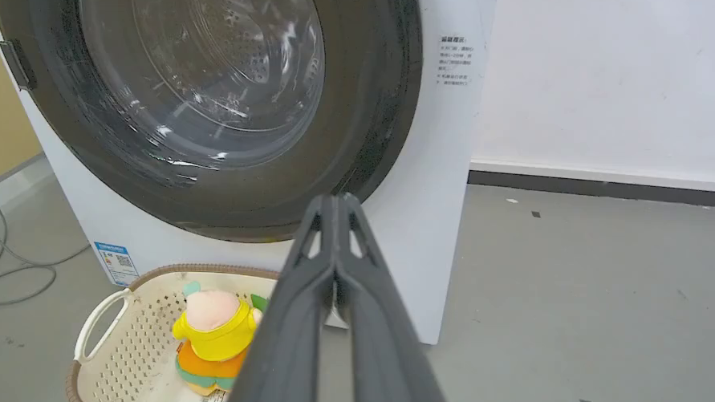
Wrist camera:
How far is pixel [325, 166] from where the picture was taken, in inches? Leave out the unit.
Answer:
17.4
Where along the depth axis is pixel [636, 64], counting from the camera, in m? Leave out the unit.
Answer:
0.819
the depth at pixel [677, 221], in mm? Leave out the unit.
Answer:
927
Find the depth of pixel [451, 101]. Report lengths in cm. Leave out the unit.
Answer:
40.2
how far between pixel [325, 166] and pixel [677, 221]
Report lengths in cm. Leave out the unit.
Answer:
90.6
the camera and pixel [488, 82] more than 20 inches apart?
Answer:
Yes
